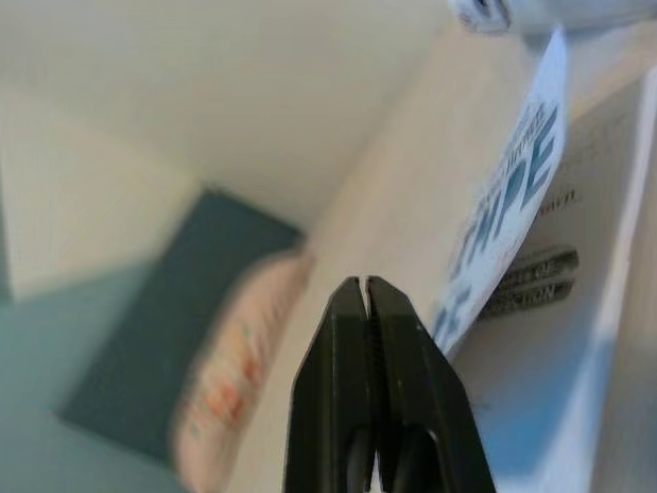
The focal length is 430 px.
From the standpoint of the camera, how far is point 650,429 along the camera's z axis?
4.26 inches

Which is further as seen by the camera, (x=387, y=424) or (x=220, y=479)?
(x=220, y=479)

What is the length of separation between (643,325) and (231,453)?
0.96 m

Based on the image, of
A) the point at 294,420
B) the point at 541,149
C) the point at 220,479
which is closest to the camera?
the point at 294,420

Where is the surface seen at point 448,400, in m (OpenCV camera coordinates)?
(0.019, 0.025, 0.069)

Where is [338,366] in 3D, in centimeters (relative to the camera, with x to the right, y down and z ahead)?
(0.2, 2.0, 7.3)

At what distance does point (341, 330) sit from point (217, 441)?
3.238ft

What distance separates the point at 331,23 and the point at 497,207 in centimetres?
78.5

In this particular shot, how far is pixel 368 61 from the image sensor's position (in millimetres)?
868

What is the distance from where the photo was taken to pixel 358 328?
0.08 meters

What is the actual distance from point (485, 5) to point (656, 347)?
24.0cm

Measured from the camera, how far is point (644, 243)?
0.12 meters

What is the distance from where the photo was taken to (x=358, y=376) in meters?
0.07

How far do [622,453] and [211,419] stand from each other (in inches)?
38.56

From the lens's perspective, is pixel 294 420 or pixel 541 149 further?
pixel 541 149

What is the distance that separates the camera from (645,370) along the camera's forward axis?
0.368 feet

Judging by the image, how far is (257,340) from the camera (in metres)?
1.02

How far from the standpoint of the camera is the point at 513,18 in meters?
0.27

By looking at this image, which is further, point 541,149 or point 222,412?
point 222,412

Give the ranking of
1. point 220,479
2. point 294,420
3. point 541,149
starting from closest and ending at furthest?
point 294,420
point 541,149
point 220,479

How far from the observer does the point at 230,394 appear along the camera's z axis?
97.6 cm

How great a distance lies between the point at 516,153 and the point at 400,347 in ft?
0.52

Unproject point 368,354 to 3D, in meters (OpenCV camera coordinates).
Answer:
(0.007, 0.019, 0.077)
